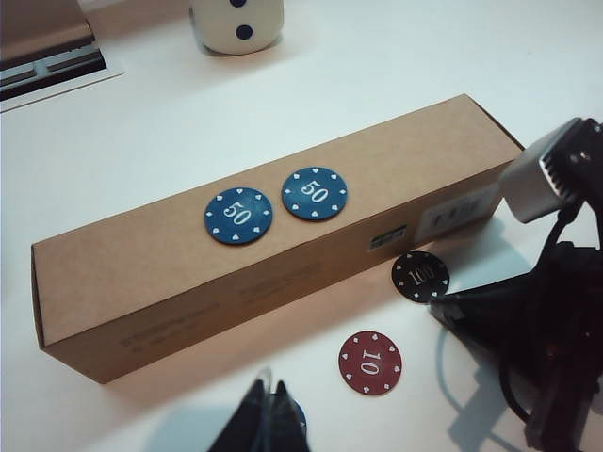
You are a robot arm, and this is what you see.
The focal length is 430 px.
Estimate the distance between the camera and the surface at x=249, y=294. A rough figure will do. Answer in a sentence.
By my estimate, the surface at x=249, y=294 is 0.25 meters from the camera.
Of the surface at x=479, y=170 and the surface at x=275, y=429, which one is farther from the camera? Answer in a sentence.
Of the surface at x=275, y=429 and the surface at x=479, y=170, the one with the larger depth is the surface at x=479, y=170.
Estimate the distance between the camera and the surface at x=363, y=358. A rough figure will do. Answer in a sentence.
The camera sees the surface at x=363, y=358 at a depth of 0.26 meters.
